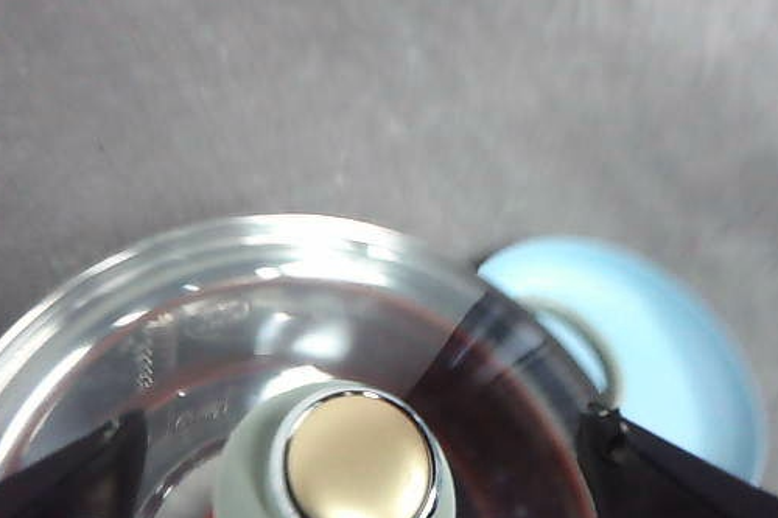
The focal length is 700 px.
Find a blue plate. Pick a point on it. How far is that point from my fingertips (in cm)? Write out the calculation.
Where the fingertips would meet: at (364, 429), depth: about 13.3 cm
Blue plate: at (652, 347), depth: about 46.4 cm
Forward = object depth - fingertip depth = 46.4 - 13.3 = 33.1 cm
Right of the fingertips: about 18.8 cm
Down from the fingertips: about 1.3 cm
Distance = sqrt(forward^2 + right^2 + down^2) = sqrt(33.1^2 + 18.8^2 + 1.3^2) = 38.1 cm
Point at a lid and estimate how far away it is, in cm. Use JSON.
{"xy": [361, 487], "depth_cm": 17.5}
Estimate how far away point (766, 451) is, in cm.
44.6
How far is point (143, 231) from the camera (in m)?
0.425
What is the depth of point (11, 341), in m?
0.234
